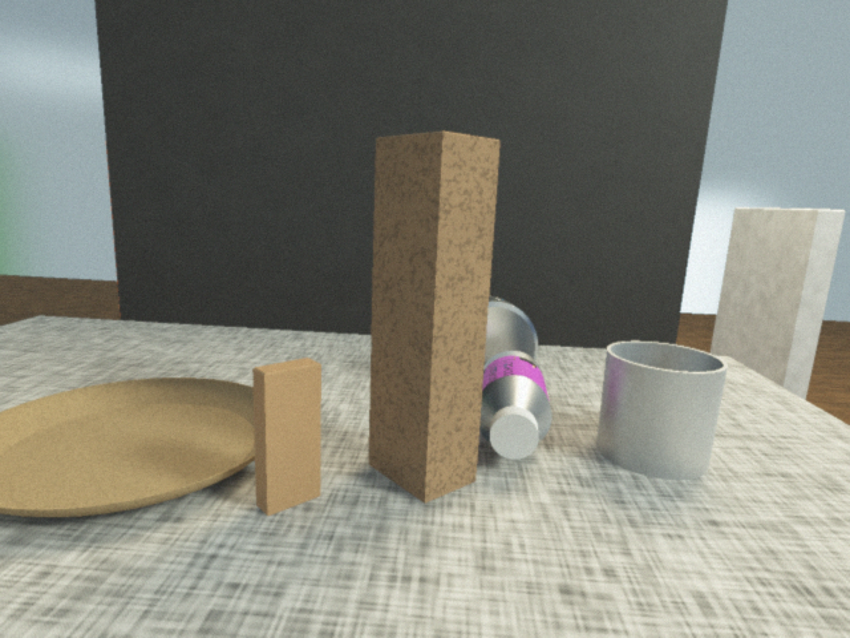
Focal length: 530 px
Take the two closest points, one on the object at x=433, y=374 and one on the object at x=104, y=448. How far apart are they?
About 5.7 cm
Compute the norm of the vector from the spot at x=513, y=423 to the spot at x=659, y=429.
About 9.2 cm
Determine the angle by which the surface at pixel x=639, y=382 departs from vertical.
About 0°
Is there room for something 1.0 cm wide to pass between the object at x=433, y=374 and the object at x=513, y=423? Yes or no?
Yes
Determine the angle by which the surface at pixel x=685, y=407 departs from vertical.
About 1°
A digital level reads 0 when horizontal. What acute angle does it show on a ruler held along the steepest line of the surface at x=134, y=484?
About 0°
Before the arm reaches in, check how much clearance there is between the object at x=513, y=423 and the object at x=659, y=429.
About 3.5 cm
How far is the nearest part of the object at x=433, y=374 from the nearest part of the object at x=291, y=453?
About 4.2 cm
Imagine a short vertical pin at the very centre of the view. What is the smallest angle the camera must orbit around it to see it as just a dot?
About 77°
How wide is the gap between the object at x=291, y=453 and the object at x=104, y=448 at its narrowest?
About 1.8 cm
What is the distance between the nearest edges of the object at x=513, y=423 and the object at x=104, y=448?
About 12.8 cm
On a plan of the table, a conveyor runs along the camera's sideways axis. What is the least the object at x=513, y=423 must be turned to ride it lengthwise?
About 82°
